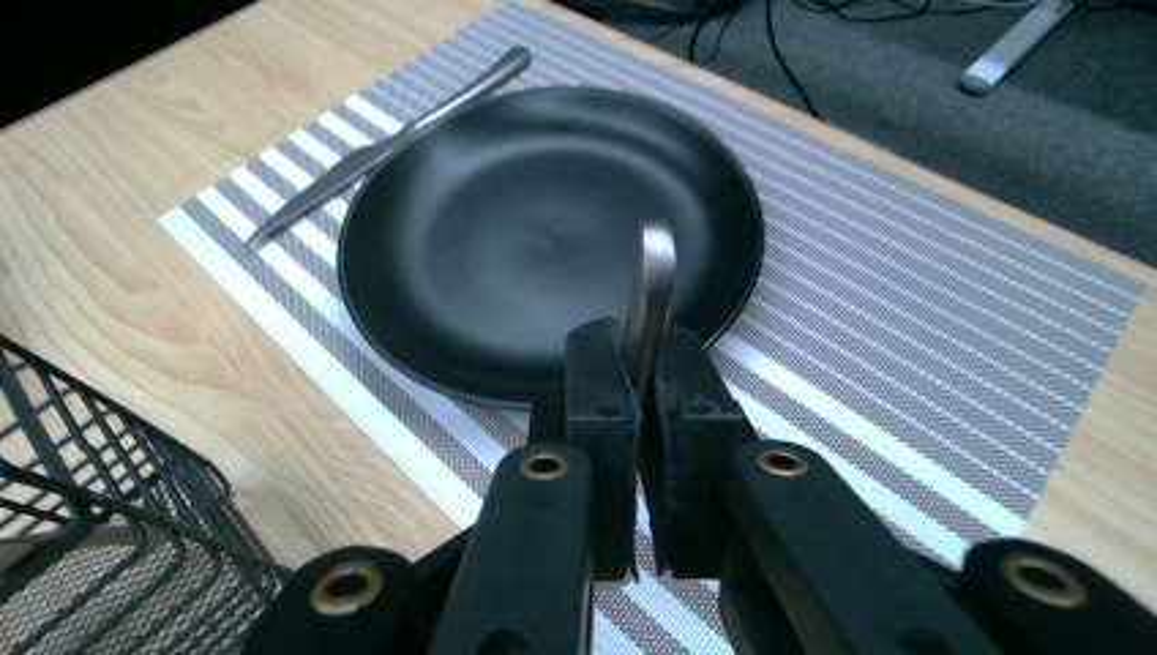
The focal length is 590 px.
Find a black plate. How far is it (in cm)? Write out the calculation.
Location: (487, 249)
Edges: (350, 312), (739, 170)
Apparent size = √((739 - 350)² + (312 - 170)²) = 414 px
True size ≈ 20.8 cm
Distance = focal length · true size / apparent size = 590 · 20.8 / 414 = 29.6 cm
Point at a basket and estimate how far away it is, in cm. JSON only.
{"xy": [99, 495], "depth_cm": 13.4}
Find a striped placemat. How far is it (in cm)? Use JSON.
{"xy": [912, 347], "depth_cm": 27.7}
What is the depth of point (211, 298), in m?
0.32
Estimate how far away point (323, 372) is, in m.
0.29
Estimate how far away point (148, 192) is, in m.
0.37
